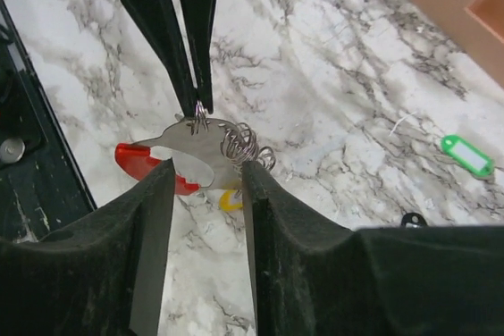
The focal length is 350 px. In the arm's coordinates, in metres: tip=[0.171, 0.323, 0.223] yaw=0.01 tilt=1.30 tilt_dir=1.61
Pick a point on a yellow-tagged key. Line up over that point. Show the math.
Yellow-tagged key: at (231, 199)
Going straight down, the gripper lands at: (239, 227)
Offset right in the picture ≈ -0.006 m
Offset up in the picture ≈ 0.026 m
Picture right, in the arm's axes = (cos(yaw), sin(yaw)) = (cos(0.01), sin(0.01)) = (1.000, 0.010)
Picture up, in the arm's axes = (-sin(yaw), cos(yaw)) = (-0.010, 1.000)
Move = offset right * picture right + offset up * picture up = -0.006 * (1.000, 0.010) + 0.026 * (-0.010, 1.000) = (-0.006, 0.026) m
Goal = tip + move = (0.171, 0.323) + (-0.006, 0.026) = (0.165, 0.349) m
Distance to move = sqrt((-0.006)^2 + 0.026^2) = 0.027 m
Already lined up (within 0.02 m)? 0.027 >= 0.02, so no
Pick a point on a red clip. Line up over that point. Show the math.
Red clip: at (134, 159)
Going straight down, the gripper lands at: (239, 227)
Offset right in the picture ≈ -0.054 m
Offset up in the picture ≈ 0.024 m
Picture right, in the arm's axes = (cos(yaw), sin(yaw)) = (cos(0.01), sin(0.01)) = (1.000, 0.010)
Picture up, in the arm's axes = (-sin(yaw), cos(yaw)) = (-0.010, 1.000)
Move = offset right * picture right + offset up * picture up = -0.054 * (1.000, 0.010) + 0.024 * (-0.010, 1.000) = (-0.054, 0.023) m
Goal = tip + move = (0.171, 0.323) + (-0.054, 0.023) = (0.117, 0.346) m
Distance to move = sqrt((-0.054)^2 + 0.023^2) = 0.059 m
Already lined up (within 0.02 m)? 0.059 >= 0.02, so no
